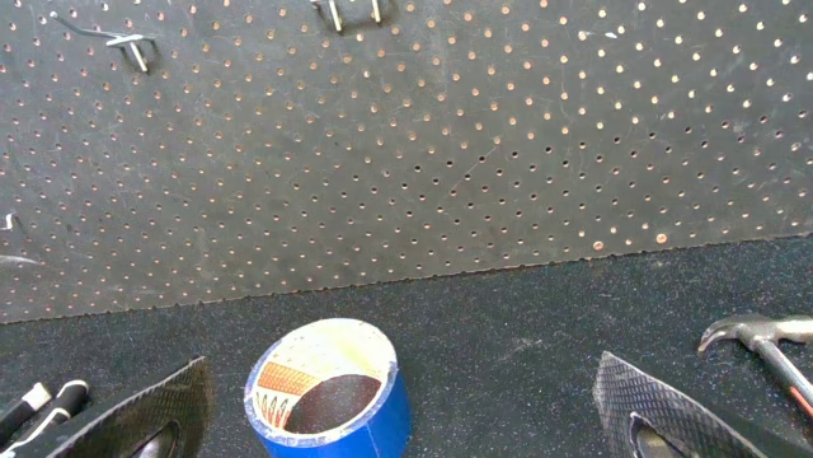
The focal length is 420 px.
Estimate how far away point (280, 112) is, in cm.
32.0
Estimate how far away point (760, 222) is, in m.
0.330
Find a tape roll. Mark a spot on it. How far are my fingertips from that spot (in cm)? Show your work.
Where the fingertips would meet: at (405, 361), depth ≈ 9.9 cm
Tape roll: at (325, 402), depth ≈ 27.6 cm
Forward = object depth − fingertip depth = 27.6 − 9.9 = 17.7 cm
Right of the fingertips ≈ -5.2 cm
Down from the fingertips ≈ 8.2 cm
Straight-line distance = √(forward² + right² + down²) = √(17.7² + (-5.2)² + 8.2²) = 20.2 cm
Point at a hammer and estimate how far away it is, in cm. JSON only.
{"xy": [760, 331], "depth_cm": 25.5}
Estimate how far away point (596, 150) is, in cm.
31.3
